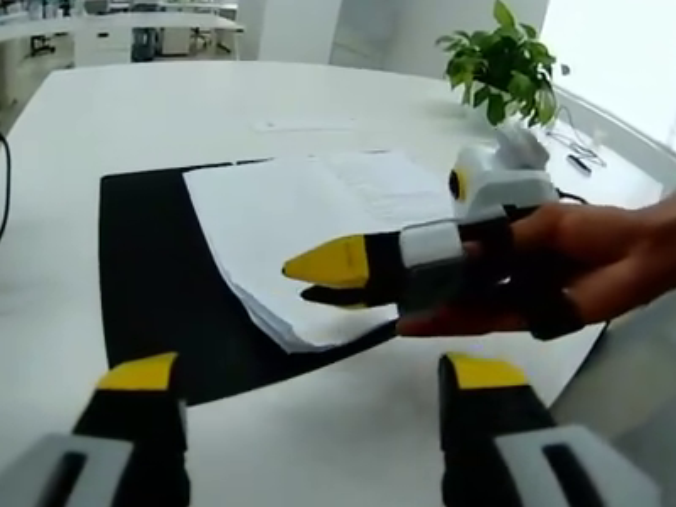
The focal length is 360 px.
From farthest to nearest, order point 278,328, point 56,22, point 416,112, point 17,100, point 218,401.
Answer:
point 17,100, point 56,22, point 416,112, point 278,328, point 218,401

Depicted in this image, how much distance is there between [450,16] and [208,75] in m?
2.55

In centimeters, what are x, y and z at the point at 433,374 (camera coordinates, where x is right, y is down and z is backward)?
(7.8, 10.1, -27.5)

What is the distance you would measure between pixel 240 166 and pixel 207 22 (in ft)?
7.65

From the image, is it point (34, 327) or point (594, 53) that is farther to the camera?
point (594, 53)

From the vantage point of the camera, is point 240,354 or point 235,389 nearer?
point 235,389

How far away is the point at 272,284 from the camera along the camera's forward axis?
1.020 feet

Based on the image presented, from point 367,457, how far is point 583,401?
8.98 inches

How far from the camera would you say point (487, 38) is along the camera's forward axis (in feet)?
2.64

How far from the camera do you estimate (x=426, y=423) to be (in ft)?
0.79

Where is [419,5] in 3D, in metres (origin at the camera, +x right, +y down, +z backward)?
(0.792, -2.179, -2.577)

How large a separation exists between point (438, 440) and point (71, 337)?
0.928 feet

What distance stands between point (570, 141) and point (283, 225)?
55.52 inches

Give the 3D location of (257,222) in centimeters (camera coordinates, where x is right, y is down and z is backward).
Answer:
(-8.6, -3.3, -37.4)

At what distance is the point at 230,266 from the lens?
0.32 metres

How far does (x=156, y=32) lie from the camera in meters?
3.55

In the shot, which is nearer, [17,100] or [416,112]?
[416,112]

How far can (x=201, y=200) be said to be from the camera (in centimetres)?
38.6

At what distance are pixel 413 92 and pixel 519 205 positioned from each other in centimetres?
105.8

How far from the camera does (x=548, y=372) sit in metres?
0.29

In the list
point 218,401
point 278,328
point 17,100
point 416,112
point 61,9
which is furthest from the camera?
point 61,9

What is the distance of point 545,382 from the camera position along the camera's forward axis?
28.1 centimetres

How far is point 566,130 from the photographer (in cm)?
141.4
